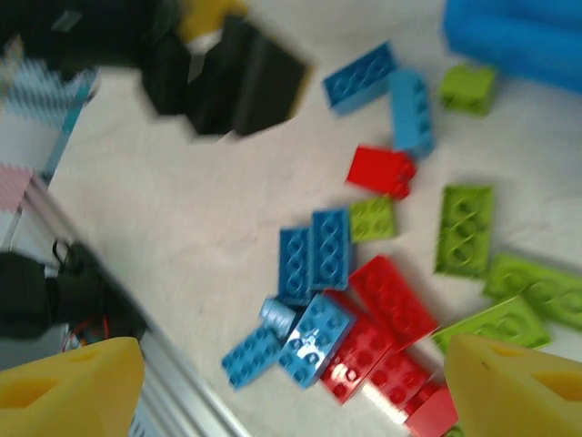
the lime green brick at pixel (373, 223) ahead of fingertips along the tool axis: 17.8 cm
side offset from the fingertips to the lime green brick at pixel (373, 223): 6.4 cm to the right
